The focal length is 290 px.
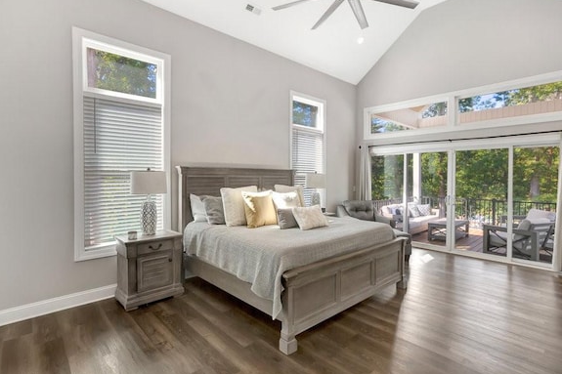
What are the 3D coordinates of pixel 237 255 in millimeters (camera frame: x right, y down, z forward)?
(-428, 671, 2852)

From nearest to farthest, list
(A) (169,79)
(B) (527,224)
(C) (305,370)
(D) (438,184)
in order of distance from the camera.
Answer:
1. (C) (305,370)
2. (A) (169,79)
3. (B) (527,224)
4. (D) (438,184)

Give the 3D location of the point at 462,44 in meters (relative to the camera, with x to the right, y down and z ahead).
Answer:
(3.33, -2.61, 5.11)

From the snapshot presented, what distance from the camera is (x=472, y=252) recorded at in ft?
17.0

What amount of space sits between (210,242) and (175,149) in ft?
4.81

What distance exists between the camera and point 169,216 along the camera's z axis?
3.91m

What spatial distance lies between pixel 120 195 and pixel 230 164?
1.59 metres

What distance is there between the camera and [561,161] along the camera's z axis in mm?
4183

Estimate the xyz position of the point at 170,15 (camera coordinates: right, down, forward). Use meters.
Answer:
(-1.47, -2.30, 3.84)

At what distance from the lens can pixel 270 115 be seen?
199 inches

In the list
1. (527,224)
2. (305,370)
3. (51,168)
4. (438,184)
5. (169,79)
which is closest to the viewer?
(305,370)

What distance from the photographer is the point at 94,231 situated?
335 centimetres

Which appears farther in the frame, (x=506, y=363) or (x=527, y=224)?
(x=527, y=224)

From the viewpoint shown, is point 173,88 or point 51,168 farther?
point 173,88

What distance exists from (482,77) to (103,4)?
581 centimetres

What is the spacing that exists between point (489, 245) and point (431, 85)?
3173 mm

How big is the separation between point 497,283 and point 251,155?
3.99 metres

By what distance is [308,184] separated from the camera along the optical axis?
5.11 metres

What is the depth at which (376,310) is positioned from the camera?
3087 mm

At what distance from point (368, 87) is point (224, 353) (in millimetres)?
6125

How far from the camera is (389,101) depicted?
618 centimetres

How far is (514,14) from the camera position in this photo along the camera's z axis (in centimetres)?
453
